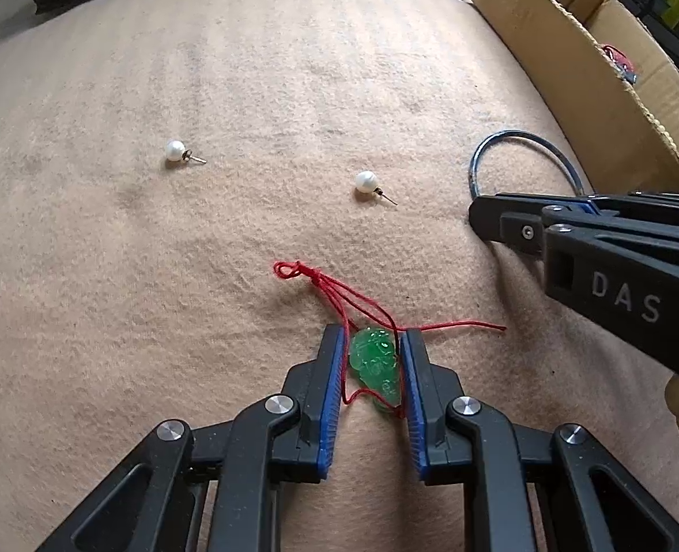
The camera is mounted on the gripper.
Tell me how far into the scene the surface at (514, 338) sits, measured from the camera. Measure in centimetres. 13.1 cm
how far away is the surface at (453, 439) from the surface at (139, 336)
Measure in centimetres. 10.5 cm
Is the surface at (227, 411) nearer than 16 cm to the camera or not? yes
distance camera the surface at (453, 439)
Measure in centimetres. 7.3 cm
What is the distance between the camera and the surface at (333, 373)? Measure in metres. 0.096 m
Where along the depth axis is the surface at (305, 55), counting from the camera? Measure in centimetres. 16.2 cm
